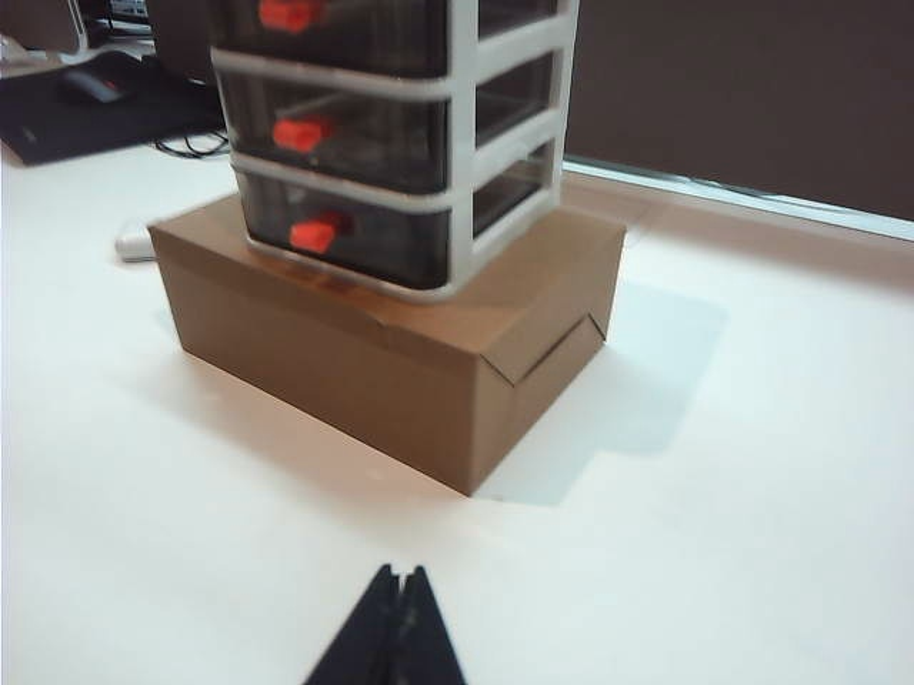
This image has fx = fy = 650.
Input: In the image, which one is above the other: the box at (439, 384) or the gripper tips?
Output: the box at (439, 384)
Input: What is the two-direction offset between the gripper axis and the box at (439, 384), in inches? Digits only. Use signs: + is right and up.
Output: (-0.3, -3.8)
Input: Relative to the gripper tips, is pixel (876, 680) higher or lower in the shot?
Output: lower
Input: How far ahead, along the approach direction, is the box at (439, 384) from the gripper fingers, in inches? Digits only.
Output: 7.4
